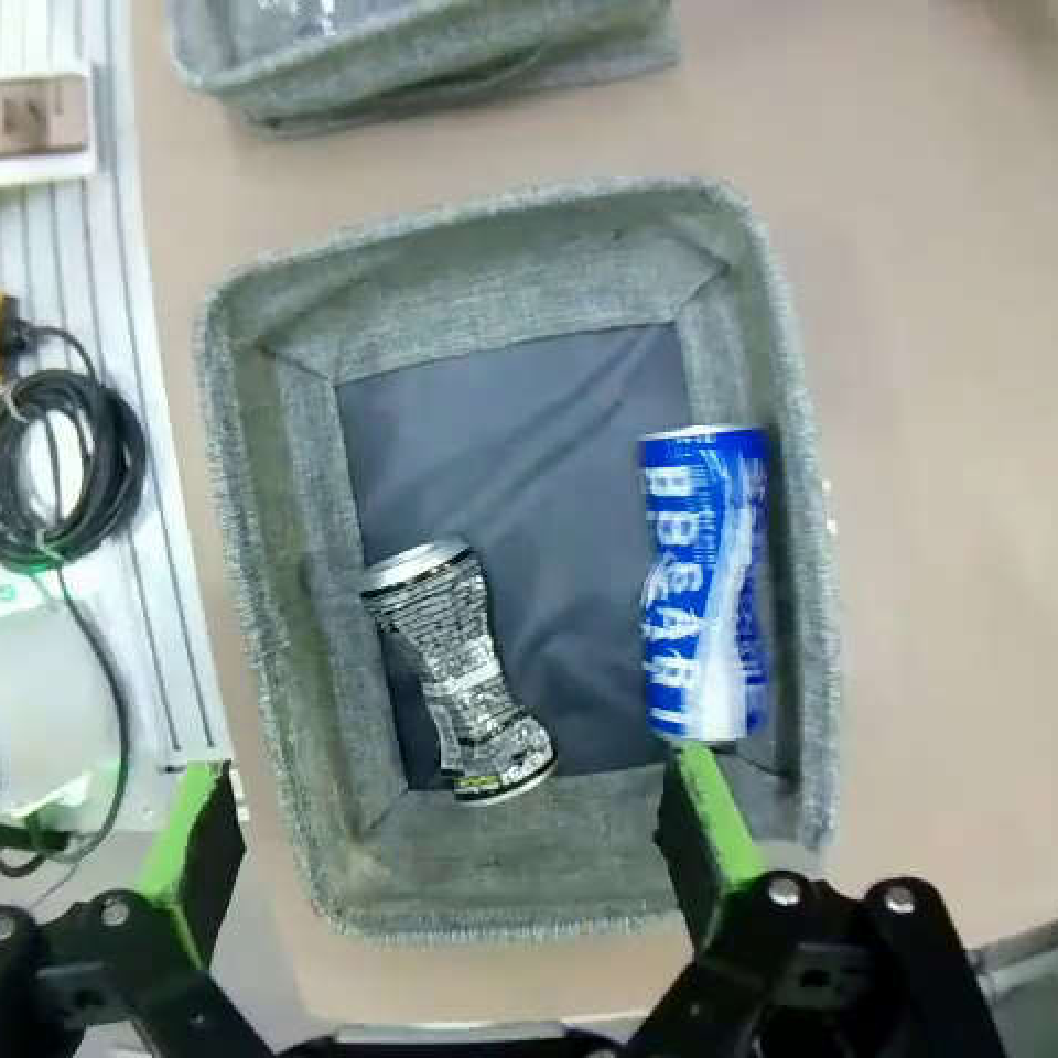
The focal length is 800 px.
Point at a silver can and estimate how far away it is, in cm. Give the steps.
Pixel: (461, 673)
Edges: (407, 551), (516, 794)
Size in pixels = sqrt((516 - 407)^2 + (794 - 551)^2) = 266 px
Real size: about 11.7 cm
Distance from the camera = focal length * real size / size in pixels = 800 * 11.7 / 266 = 35.2 cm
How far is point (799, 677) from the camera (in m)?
0.292
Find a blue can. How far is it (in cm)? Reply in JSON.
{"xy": [702, 578], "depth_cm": 29.7}
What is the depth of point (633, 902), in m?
0.300
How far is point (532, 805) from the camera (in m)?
0.357
